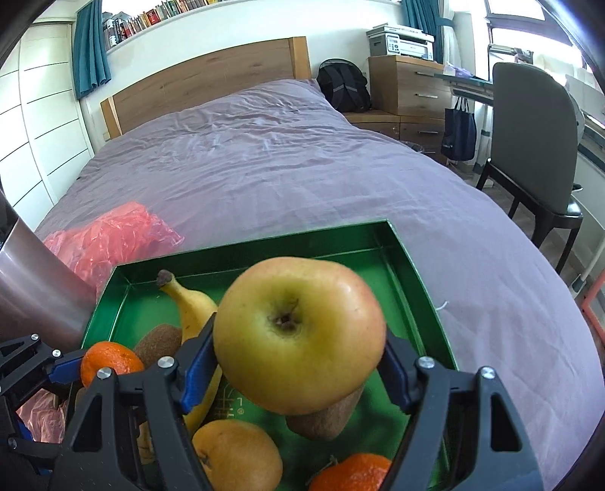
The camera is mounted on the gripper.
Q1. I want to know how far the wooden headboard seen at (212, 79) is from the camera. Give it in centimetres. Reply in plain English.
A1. The wooden headboard seen at (212, 79) is at a depth of 114.2 cm.

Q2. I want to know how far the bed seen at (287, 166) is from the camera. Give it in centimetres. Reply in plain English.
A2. The bed seen at (287, 166) is at a depth of 39.2 cm.

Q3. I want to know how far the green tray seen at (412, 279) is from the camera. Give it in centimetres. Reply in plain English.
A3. The green tray seen at (412, 279) is at a depth of 15.6 cm.

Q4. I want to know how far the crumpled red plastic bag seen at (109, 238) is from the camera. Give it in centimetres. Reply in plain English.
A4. The crumpled red plastic bag seen at (109, 238) is at a depth of 22.4 cm.

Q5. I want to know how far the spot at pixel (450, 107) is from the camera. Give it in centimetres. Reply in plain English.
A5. The spot at pixel (450, 107) is at a depth of 109.7 cm.

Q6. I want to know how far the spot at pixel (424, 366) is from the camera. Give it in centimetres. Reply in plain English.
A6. The spot at pixel (424, 366) is at a depth of 6.7 cm.

